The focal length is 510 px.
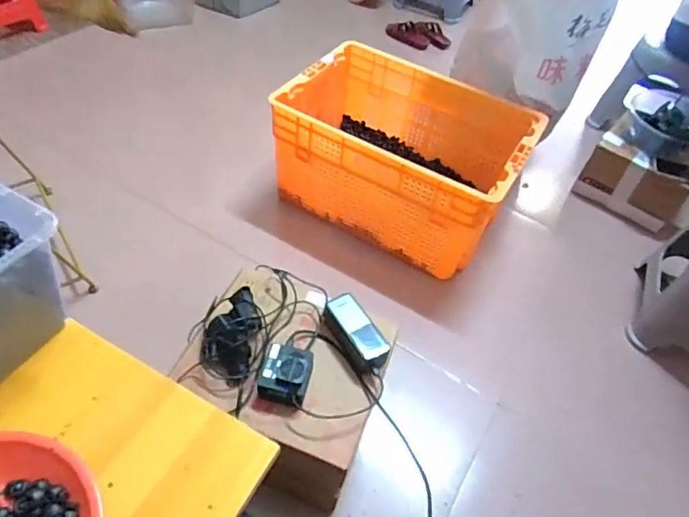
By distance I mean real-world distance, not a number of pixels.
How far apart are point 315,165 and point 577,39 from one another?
27.67 inches

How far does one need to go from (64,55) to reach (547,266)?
5.839 feet

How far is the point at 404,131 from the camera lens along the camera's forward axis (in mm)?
1482

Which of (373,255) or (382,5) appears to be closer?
(373,255)

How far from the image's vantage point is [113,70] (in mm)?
1923

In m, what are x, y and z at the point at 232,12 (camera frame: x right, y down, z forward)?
(-0.467, -1.025, 2.106)

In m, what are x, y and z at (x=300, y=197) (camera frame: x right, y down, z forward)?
(-0.115, -0.160, 1.331)

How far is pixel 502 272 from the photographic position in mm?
1301

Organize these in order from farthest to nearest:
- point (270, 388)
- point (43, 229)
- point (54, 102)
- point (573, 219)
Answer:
point (54, 102), point (573, 219), point (270, 388), point (43, 229)

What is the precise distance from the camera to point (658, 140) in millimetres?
1357

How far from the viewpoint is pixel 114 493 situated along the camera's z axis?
0.43 metres

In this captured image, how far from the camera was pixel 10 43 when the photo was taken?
72.71 inches

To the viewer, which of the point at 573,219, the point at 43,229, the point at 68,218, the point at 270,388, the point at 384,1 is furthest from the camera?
the point at 384,1

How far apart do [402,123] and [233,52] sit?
109.2 centimetres

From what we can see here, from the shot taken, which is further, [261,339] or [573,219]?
[573,219]

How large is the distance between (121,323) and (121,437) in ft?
2.18

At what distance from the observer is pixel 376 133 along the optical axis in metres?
1.52

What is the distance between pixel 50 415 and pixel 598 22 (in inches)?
53.15

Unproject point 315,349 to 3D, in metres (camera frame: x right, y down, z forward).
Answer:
(-0.047, 0.150, 0.836)

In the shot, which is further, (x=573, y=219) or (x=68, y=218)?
(x=573, y=219)

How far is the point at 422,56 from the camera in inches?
87.54

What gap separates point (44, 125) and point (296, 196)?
1127 mm

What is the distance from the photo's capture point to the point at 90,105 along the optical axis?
1910 millimetres
